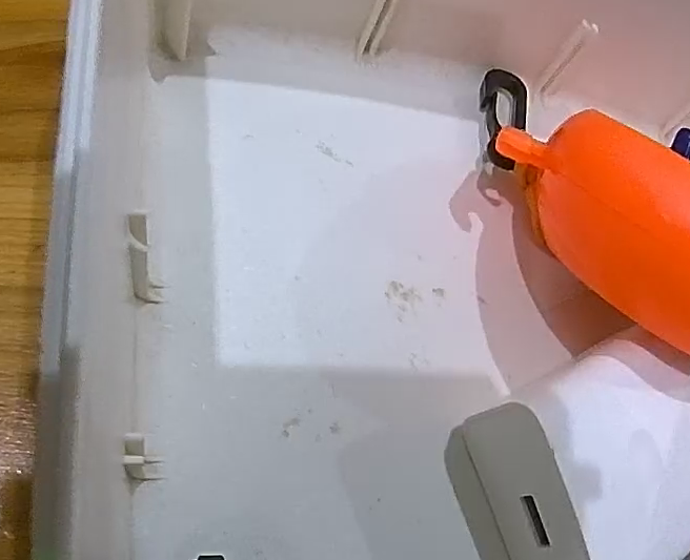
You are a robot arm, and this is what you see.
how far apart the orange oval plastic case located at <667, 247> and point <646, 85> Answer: 10 cm
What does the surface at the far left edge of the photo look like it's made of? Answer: Wood, or something wood-grained
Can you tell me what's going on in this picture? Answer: A bright orange rounded object with a black clip and a pale object with a dark slot sit inside a slightly dirty white tray on a wood-look surface.
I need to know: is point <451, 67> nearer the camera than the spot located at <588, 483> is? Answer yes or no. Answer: no
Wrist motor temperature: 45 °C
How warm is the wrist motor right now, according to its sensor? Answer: 45 °C
